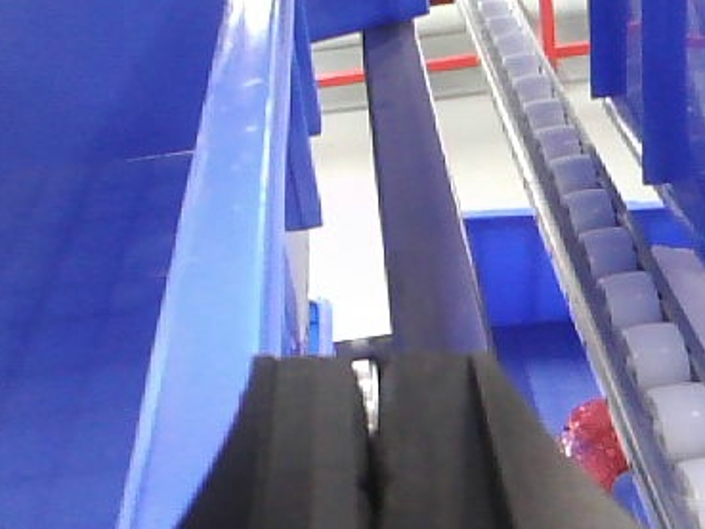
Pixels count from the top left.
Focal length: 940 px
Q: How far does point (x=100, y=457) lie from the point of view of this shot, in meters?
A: Approximately 0.373 meters.
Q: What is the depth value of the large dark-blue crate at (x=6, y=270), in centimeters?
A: The camera is 49.3 centimeters from the large dark-blue crate at (x=6, y=270).
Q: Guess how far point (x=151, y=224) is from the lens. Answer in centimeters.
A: About 50.9 centimeters.
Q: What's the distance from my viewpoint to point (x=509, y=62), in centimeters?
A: Somewhere near 62.5 centimeters.
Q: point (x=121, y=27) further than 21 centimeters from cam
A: yes
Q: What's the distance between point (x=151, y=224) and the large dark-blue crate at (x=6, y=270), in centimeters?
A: Around 7.5 centimeters, point to point.
